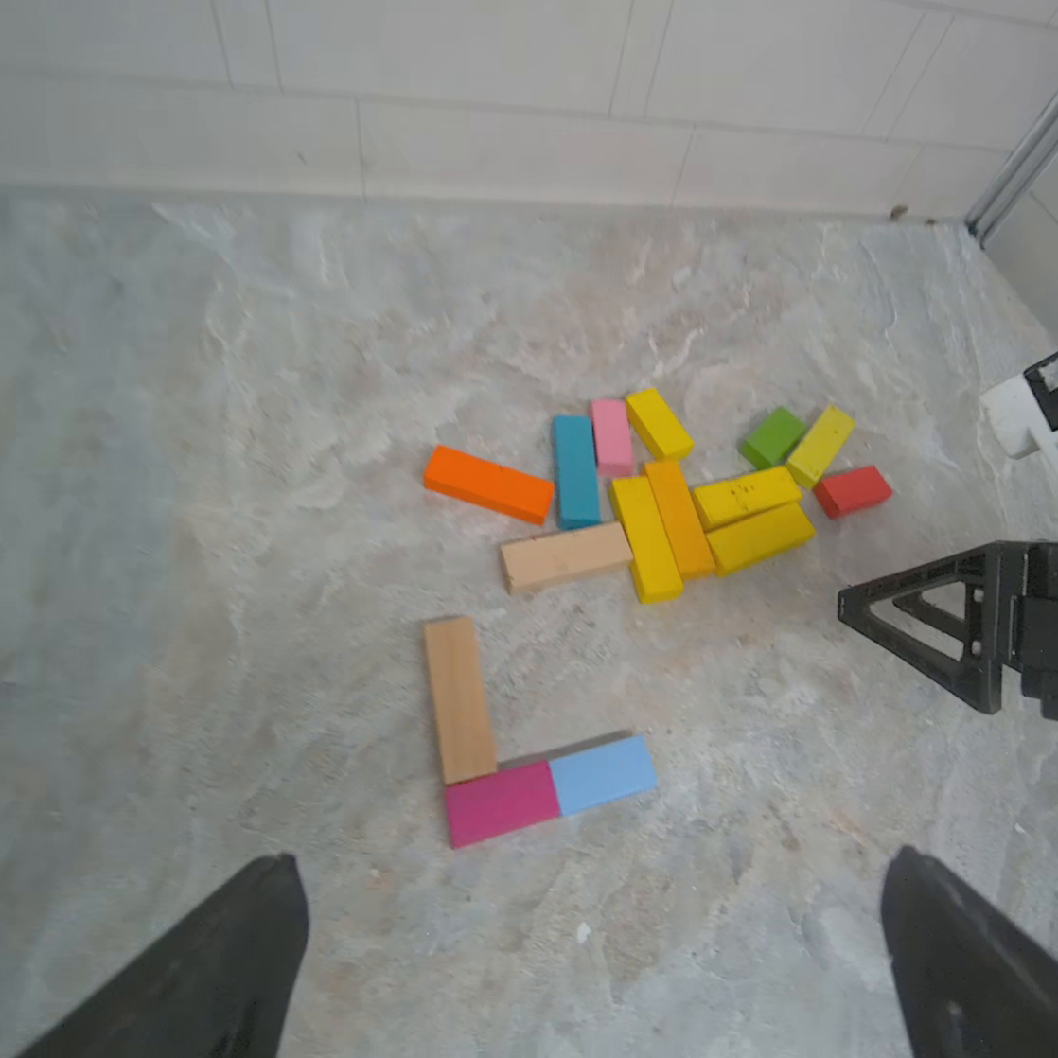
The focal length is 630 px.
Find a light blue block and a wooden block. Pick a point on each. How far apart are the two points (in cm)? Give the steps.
Light blue block: pixel (603, 771), depth ~ 35.7 cm
Wooden block: pixel (459, 699), depth ~ 35.8 cm
Gap across the image ~ 8.9 cm
Depth gap = 35.8 - 35.7 = 0.1 cm
Distance = sqrt(gap across the image**2 + depth gap**2) = sqrt(8.9**2 + 0.1**2) = 8.9 cm
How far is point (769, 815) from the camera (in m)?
0.38
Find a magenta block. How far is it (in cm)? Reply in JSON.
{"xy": [499, 803], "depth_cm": 33.6}
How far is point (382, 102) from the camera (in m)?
0.53
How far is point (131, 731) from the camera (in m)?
0.33
